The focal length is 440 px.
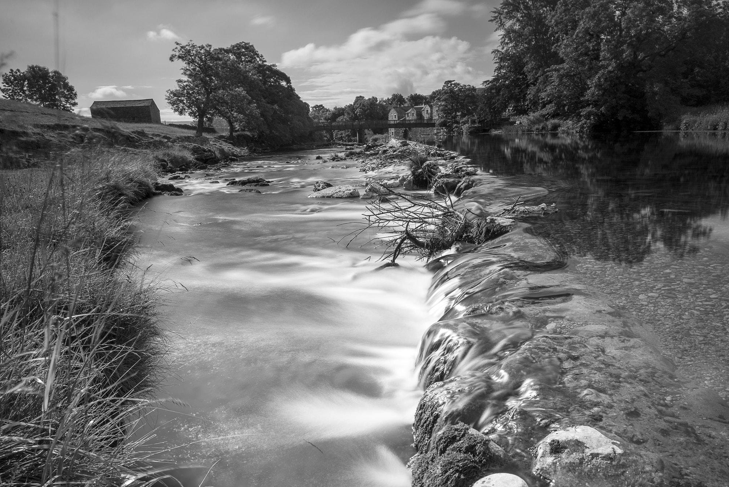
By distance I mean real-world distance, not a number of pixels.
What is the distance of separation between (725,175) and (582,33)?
32516 mm

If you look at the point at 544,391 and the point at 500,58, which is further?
the point at 500,58

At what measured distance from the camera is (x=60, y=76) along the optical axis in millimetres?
1687

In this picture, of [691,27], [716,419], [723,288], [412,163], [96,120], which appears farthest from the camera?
[691,27]

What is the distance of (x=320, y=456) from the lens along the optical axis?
10.5 ft

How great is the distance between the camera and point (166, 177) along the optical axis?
2042cm

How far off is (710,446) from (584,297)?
2.10 m

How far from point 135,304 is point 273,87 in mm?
58511

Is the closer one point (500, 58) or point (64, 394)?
point (64, 394)

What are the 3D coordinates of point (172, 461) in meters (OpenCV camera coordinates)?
(-1.24, 1.40, 2.85)

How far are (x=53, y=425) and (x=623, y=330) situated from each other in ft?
13.2

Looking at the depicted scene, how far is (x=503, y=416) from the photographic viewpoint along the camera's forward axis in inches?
110

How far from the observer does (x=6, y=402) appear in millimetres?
2015

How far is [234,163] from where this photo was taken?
31568 mm

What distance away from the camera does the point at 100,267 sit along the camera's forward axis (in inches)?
175

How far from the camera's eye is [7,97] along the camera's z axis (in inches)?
78.9

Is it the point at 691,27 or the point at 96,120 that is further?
the point at 691,27

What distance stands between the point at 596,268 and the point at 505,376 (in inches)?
117

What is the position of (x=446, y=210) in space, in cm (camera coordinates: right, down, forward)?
(137, -55, 739)

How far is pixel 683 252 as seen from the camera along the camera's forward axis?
581cm

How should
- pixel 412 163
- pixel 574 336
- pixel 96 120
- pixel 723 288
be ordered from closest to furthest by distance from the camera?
1. pixel 96 120
2. pixel 574 336
3. pixel 723 288
4. pixel 412 163

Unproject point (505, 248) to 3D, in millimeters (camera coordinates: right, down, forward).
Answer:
(2003, 69, 6265)

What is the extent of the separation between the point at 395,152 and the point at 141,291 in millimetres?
18798
